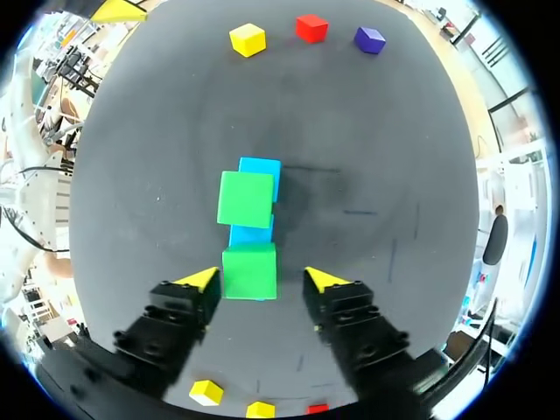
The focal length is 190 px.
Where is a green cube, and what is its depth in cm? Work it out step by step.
Position in the image: (249, 264)
Endpoints: (223, 271), (276, 271)
Size in the image = 276 - 223 = 53 px
Real size ≈ 3.0 cm
Depth = focal length · real size / size in the image = 190 · 3.0 / 53 = 10.8 cm
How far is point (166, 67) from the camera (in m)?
0.17
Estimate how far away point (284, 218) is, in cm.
15.8
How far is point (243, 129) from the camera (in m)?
0.16
